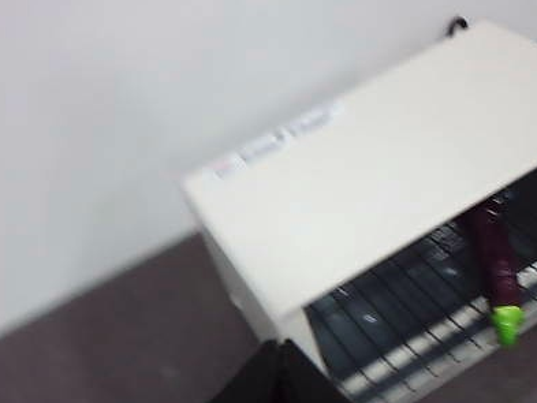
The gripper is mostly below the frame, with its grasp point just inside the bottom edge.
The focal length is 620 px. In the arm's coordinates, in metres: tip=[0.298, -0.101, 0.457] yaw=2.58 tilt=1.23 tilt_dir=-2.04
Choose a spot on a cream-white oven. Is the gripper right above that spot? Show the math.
Cream-white oven: pixel (405, 160)
Spot straight below the gripper: below the image
Offset right in the image ~ 0.053 m
Offset up in the image ~ 0.369 m
Image right, in the arm's axes = (cos(yaw), sin(yaw)) = (cos(2.58), sin(2.58)) = (-0.846, 0.533)
Image up, in the arm's axes = (-sin(yaw), cos(yaw)) = (-0.533, -0.846)
Move = offset right * image right + offset up * image up = 0.053 * (-0.846, 0.533) + 0.369 * (-0.533, -0.846) = (-0.242, -0.284) m
Target = tip + move = (0.298, -0.101) + (-0.242, -0.284) = (0.056, -0.385) m
Length of the move = sqrt((-0.242)**2 + (-0.284)**2) = 0.373 m
Lined up (within 0.02 m)? 0.373 >= 0.02, so no
